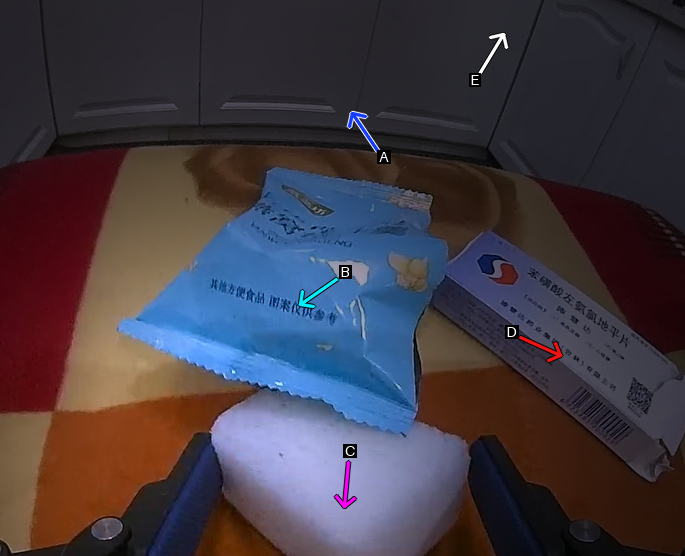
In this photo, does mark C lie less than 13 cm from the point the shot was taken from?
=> yes
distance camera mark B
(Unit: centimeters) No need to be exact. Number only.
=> 11
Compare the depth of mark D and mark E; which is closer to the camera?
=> mark D
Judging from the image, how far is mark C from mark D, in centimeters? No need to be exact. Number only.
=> 10
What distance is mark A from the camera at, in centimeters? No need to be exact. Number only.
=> 127
